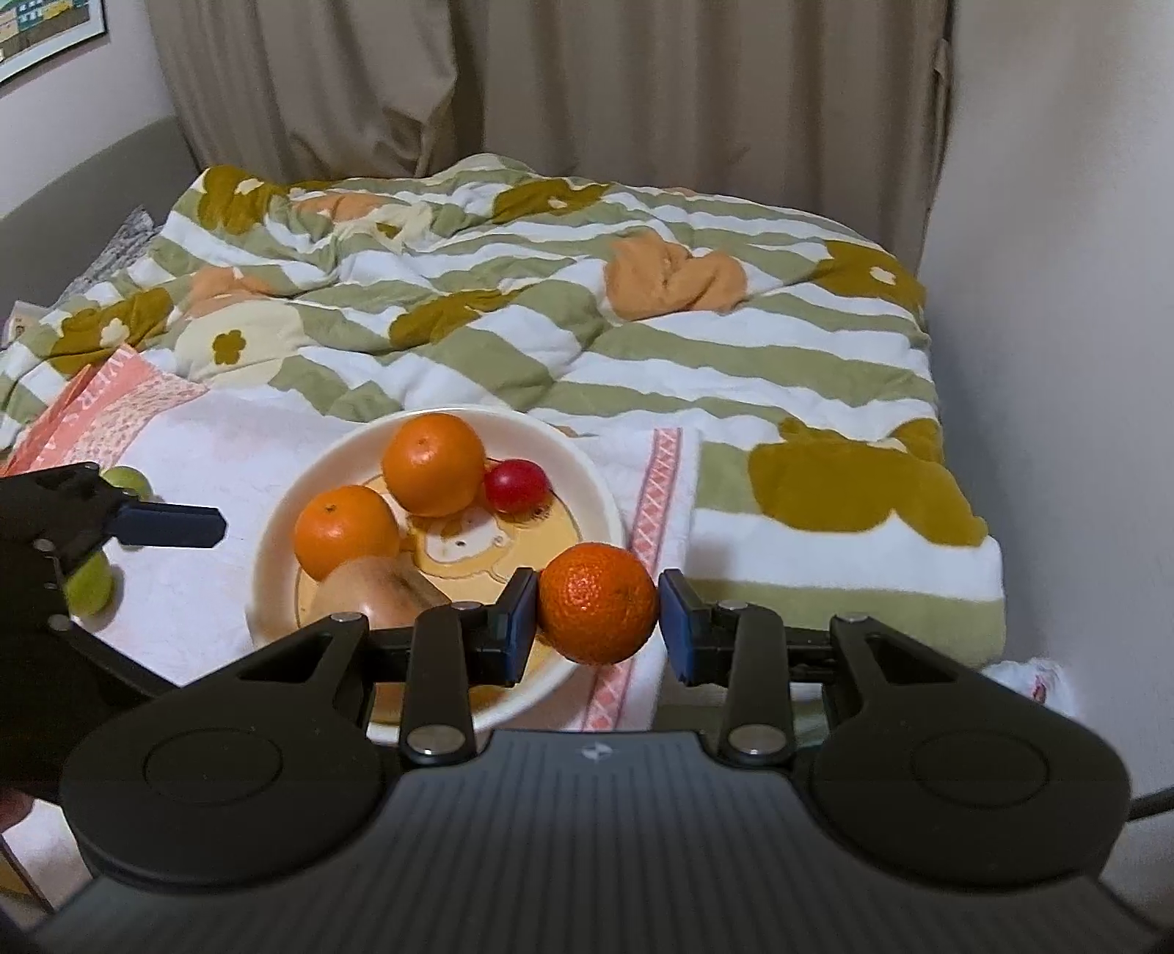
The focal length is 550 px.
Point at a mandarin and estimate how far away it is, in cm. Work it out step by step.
Pixel: (596, 594)
Edges: (598, 542), (598, 665)
Size in pixels = 665 − 542 = 123 px
Actual size ≈ 3.2 cm
Distance = focal length × actual size ÷ size in pixels = 550 × 3.2 ÷ 123 = 14.3 cm
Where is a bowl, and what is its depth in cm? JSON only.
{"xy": [580, 511], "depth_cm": 29.6}
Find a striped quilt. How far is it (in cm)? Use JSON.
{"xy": [585, 306], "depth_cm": 74.3}
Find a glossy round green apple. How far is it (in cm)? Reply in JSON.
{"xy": [124, 475], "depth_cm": 28.7}
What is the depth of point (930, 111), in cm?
81.4
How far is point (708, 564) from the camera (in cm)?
43.3
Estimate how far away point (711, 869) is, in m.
0.04
